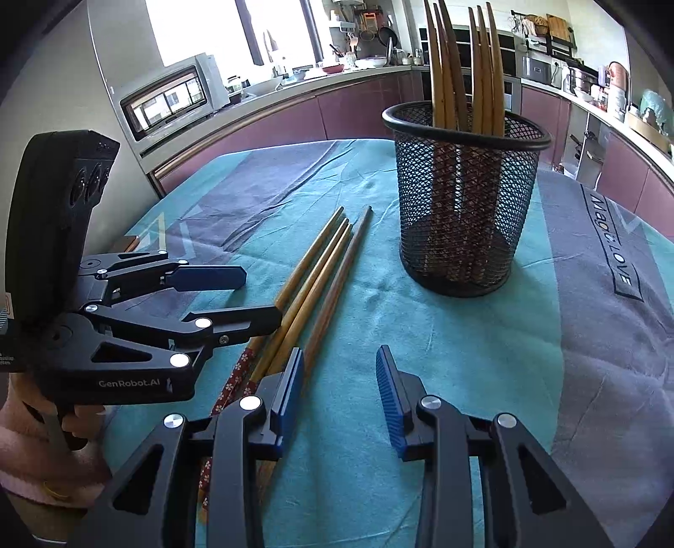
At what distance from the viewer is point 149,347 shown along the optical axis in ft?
0.25

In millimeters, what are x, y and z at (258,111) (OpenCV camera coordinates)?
(-250, -565, 637)

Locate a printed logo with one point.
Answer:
[619,249]

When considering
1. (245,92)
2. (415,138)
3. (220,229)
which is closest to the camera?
(415,138)

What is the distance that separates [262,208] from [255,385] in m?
0.18

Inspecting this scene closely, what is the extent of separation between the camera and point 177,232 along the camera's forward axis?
26.8 centimetres

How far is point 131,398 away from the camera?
66 mm

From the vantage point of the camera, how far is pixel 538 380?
97 millimetres

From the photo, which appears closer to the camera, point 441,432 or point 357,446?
point 441,432

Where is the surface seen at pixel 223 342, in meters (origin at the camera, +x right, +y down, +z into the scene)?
(-0.054, 0.024, 0.112)

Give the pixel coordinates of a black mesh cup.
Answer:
(468, 202)

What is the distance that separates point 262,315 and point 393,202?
0.490 ft

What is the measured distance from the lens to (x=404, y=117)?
0.385 ft

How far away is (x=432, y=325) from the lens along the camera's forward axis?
133 mm

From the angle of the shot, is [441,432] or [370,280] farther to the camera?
[370,280]

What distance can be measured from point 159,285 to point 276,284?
8.3 cm

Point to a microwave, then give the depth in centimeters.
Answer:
(169, 101), 50.8 centimeters

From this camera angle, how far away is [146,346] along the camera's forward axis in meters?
0.08

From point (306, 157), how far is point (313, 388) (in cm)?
29.1

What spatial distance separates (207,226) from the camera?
254 millimetres
